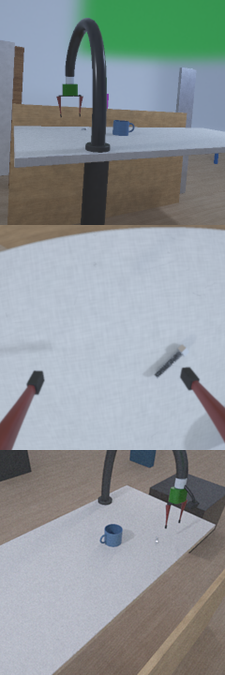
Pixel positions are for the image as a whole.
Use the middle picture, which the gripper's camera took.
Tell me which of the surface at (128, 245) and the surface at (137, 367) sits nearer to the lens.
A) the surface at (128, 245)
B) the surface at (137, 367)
A) the surface at (128, 245)

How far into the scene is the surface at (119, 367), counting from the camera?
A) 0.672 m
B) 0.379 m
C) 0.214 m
C) 0.214 m

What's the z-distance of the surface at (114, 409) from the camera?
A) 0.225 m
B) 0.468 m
A) 0.225 m

